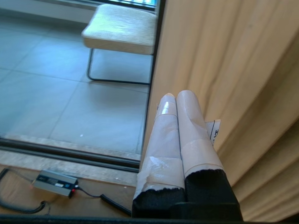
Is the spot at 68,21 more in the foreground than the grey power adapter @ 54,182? Nope.
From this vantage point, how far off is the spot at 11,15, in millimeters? 2298 mm.
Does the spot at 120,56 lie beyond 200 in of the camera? Nope.
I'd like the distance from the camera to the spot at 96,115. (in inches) 62.4 in.
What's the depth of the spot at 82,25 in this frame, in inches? 90.1 in.
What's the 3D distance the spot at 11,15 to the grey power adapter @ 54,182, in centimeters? 213.7 cm.
